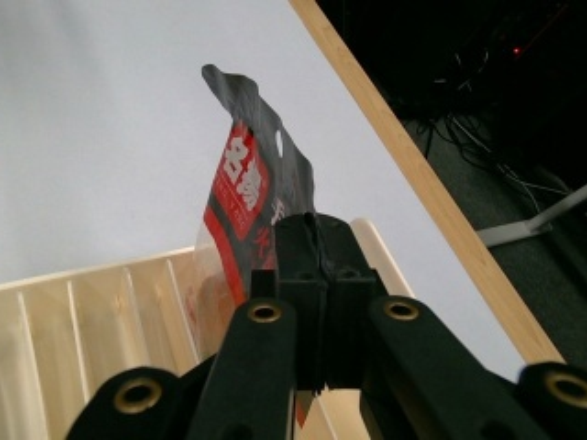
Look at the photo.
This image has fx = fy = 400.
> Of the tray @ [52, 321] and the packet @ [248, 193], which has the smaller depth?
packet
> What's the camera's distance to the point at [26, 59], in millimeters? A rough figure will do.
324
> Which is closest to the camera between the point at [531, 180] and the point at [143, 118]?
point at [143, 118]
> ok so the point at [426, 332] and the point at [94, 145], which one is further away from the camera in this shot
point at [94, 145]
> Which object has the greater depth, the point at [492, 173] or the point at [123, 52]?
point at [492, 173]
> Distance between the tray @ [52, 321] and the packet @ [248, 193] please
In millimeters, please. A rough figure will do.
167
